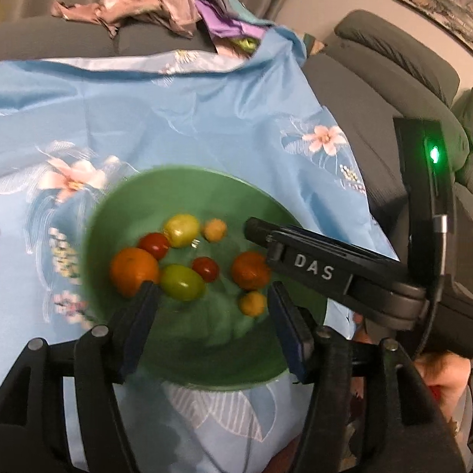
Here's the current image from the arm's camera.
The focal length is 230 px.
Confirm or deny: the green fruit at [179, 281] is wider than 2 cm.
yep
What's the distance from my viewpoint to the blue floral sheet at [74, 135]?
about 30.2 cm
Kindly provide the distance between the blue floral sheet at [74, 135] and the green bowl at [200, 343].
about 34.6 cm
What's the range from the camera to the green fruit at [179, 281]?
about 20.0 cm
